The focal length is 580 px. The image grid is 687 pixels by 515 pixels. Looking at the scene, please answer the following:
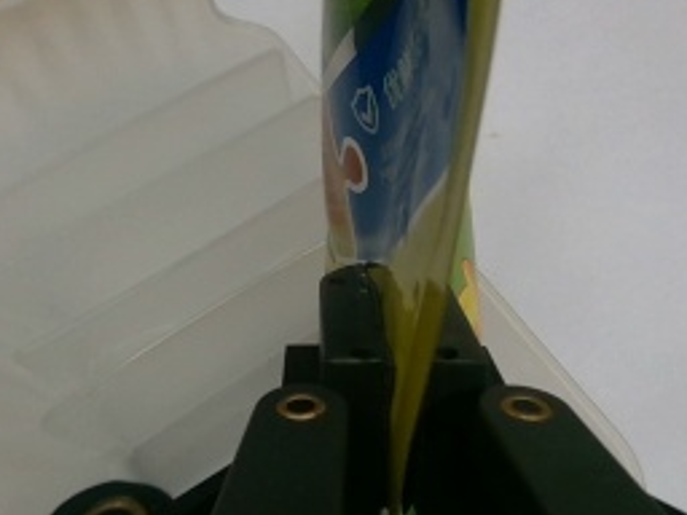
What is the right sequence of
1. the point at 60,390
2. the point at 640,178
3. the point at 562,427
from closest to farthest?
the point at 562,427 → the point at 60,390 → the point at 640,178

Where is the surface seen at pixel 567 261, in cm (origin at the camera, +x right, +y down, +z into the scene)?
(9.4, 0.2, 24.8)

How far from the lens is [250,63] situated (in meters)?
0.208

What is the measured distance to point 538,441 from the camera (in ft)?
0.218

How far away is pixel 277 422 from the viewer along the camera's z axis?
0.229 ft

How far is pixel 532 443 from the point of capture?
6.6cm

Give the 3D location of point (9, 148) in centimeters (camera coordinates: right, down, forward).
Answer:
(-12.1, -3.9, 20.7)

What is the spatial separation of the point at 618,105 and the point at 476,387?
247 millimetres

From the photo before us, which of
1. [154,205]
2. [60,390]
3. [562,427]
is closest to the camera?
[562,427]

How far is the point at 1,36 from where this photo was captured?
7.24 inches

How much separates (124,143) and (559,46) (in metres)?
0.216

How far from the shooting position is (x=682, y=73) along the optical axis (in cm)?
29.1

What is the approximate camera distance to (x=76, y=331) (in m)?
0.196

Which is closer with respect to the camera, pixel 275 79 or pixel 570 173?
pixel 275 79

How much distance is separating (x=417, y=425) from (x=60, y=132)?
19.0 centimetres

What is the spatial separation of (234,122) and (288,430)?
0.541 ft

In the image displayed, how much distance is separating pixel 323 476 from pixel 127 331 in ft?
0.543

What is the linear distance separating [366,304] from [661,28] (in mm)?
286

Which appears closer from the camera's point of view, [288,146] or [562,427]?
[562,427]

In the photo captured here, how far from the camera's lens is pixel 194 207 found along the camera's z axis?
212 mm

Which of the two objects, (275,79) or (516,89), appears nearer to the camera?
(275,79)

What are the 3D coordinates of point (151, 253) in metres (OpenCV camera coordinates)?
(-0.070, -0.001, 0.209)

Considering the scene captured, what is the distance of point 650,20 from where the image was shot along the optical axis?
0.305 metres
